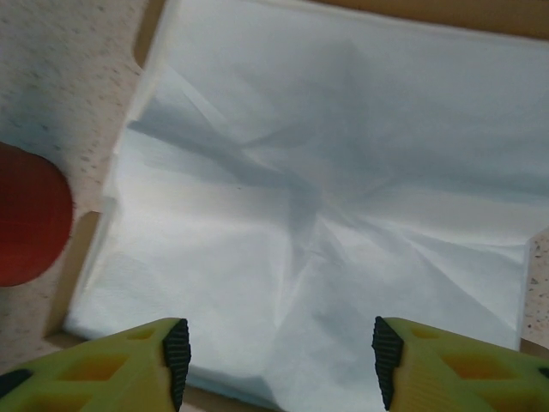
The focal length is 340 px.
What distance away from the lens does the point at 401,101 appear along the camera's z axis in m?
0.16

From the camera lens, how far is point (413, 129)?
15.8cm

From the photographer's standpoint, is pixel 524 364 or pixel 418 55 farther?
pixel 418 55

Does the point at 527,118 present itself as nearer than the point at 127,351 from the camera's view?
No

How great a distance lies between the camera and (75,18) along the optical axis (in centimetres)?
24.3

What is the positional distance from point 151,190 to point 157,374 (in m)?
0.10

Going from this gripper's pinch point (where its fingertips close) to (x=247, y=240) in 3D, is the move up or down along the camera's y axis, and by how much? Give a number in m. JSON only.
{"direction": "up", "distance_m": 0.020}

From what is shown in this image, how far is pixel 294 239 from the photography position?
6.07 inches

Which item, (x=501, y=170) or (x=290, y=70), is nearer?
(x=501, y=170)

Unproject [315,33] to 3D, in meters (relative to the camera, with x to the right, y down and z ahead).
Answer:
(0.021, -0.092, 0.174)

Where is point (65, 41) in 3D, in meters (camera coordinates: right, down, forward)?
(-0.152, -0.122, 0.241)

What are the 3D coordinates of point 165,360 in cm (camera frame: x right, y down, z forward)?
(-2.5, 3.5, 7.7)

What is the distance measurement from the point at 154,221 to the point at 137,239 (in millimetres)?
13

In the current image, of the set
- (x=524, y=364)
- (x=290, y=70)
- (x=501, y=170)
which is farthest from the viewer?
(x=290, y=70)

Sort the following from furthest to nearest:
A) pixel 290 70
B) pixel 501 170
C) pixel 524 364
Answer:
pixel 290 70 > pixel 501 170 > pixel 524 364

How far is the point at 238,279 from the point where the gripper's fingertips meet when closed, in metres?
0.07

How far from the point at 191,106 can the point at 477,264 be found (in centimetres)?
15.5

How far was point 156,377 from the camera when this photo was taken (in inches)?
2.82

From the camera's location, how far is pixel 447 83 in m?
0.16

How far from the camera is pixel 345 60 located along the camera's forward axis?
0.17 metres

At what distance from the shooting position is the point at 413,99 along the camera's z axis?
0.16 metres

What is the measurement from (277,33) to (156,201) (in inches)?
4.21

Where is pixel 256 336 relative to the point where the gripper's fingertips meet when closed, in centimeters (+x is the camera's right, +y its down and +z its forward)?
(-1.0, 2.3, 5.9)

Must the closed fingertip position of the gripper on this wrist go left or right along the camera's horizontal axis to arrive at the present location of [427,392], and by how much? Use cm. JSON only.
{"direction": "right", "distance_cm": 2.7}

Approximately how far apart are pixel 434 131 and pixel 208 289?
12.9 cm

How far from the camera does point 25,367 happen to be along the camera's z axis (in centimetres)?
6.5

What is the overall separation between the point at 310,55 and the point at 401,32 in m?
0.05
